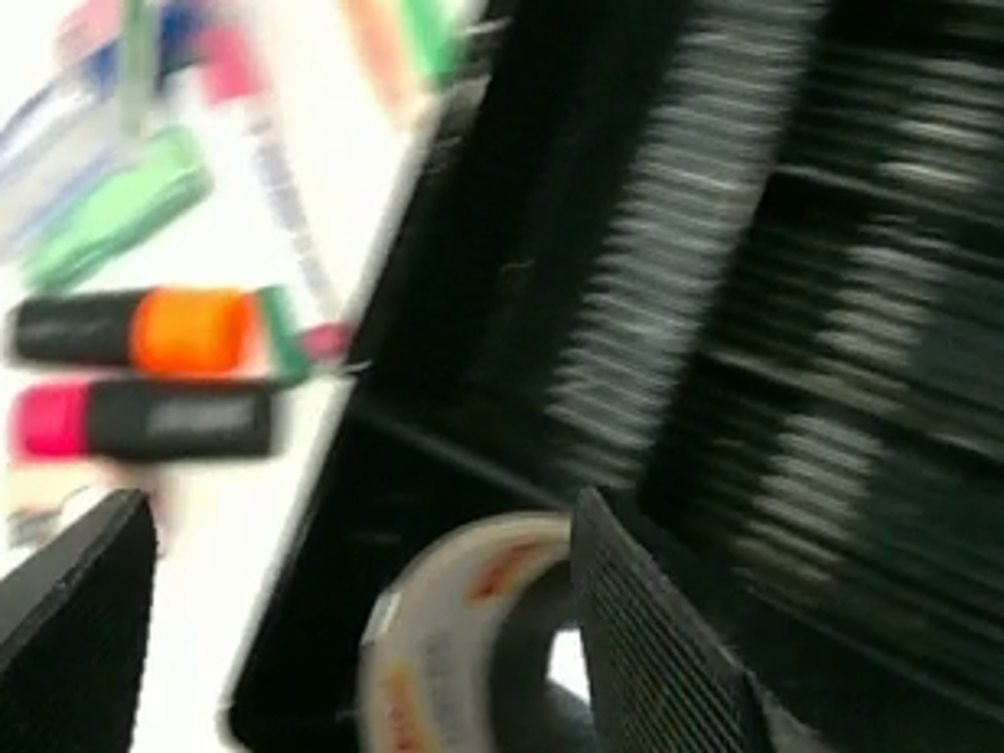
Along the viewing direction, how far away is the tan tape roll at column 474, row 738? Around 31.4 cm.
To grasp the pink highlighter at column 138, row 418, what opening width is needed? Around 2.6 cm.
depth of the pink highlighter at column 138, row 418 Around 40.1 cm.
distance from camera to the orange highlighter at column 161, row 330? Around 40.0 cm.
